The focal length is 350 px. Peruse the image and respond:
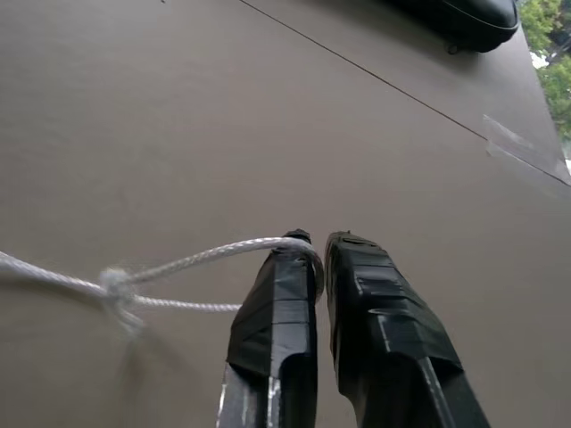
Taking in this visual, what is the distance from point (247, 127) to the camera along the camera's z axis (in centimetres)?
18.4

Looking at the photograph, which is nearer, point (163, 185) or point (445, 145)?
point (163, 185)

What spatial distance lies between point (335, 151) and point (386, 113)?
0.067 m

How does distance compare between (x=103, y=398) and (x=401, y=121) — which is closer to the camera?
(x=103, y=398)

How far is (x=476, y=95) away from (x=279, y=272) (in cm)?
31.6

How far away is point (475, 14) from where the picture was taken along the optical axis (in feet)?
1.074

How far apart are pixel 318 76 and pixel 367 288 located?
19.5cm

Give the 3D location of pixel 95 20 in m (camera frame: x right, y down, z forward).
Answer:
(-0.096, -0.100, 0.181)

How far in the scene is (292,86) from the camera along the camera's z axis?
0.216 metres

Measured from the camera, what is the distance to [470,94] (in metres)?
0.307

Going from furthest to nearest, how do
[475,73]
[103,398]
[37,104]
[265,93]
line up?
[475,73], [265,93], [37,104], [103,398]

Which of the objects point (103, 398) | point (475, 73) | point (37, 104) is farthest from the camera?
point (475, 73)

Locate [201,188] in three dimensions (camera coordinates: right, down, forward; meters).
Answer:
(-0.035, -0.011, 0.154)

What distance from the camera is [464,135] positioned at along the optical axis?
0.270 metres

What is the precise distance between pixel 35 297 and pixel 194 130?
0.314ft

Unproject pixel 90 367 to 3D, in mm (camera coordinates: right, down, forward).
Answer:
(-59, 47, 107)

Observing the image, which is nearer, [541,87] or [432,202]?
[432,202]

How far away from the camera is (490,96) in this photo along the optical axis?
31.9 cm

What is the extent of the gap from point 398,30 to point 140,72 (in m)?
0.240

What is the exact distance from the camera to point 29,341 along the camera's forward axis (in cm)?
10.5

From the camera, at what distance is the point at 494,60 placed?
0.362 meters

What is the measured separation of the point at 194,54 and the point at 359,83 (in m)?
0.115

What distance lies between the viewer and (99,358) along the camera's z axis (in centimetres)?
10.9
